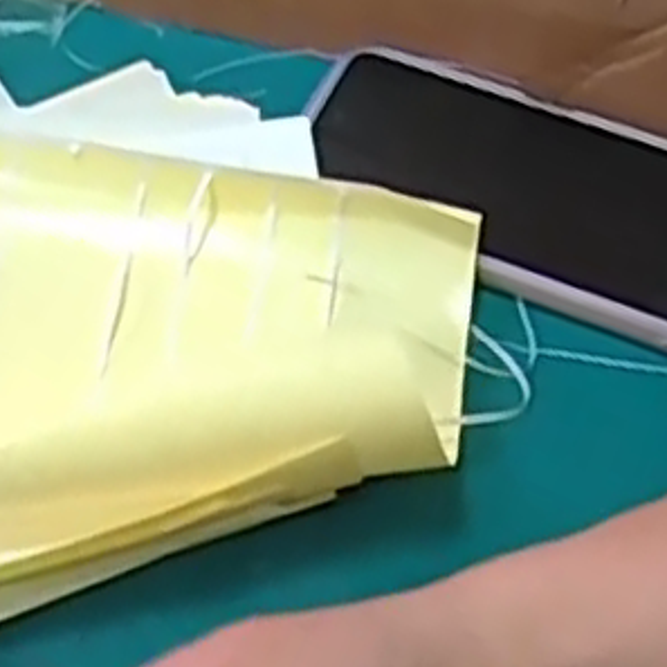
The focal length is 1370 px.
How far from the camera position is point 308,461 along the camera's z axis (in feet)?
1.266

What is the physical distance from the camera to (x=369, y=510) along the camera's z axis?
0.419m

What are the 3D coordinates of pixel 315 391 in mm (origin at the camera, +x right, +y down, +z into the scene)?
(-5, 16, 389)

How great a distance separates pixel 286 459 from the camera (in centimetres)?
38.6

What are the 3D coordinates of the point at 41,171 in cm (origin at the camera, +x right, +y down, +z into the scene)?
(-10.2, -5.7, 47.2)

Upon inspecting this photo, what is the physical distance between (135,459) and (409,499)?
88 mm

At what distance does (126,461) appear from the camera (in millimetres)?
382

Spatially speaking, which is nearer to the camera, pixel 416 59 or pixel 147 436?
pixel 147 436

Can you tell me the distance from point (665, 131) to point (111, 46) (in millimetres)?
219

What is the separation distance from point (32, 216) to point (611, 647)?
0.752ft

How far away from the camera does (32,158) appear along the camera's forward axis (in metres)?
0.472

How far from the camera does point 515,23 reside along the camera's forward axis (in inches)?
20.02

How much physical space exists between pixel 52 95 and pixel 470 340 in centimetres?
19.2

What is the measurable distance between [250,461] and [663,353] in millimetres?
155

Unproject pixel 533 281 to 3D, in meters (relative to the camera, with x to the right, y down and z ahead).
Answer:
(0.066, -0.018, 0.466)

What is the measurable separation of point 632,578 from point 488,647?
4.0 cm

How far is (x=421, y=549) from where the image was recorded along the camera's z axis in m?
0.420

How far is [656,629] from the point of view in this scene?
0.338 meters

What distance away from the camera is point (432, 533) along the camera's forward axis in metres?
0.421

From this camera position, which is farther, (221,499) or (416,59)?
(416,59)
